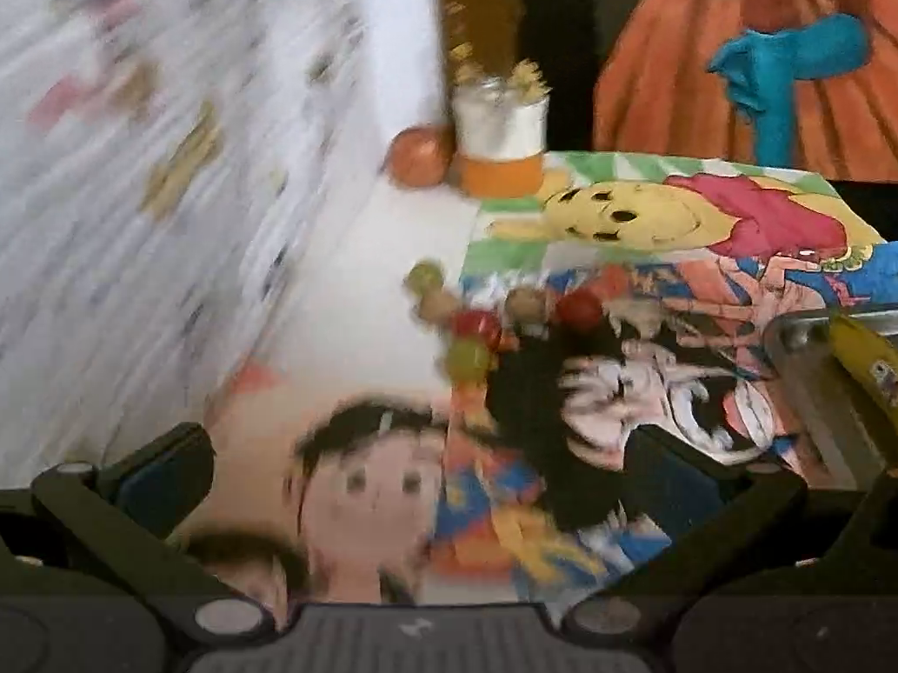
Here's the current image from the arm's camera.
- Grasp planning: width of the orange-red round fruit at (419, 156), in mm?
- 63mm.
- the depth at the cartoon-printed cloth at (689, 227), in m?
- 0.516m.
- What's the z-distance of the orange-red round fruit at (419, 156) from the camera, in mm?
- 609mm.
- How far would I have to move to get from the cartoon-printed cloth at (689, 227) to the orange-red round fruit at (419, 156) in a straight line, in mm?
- 258mm.
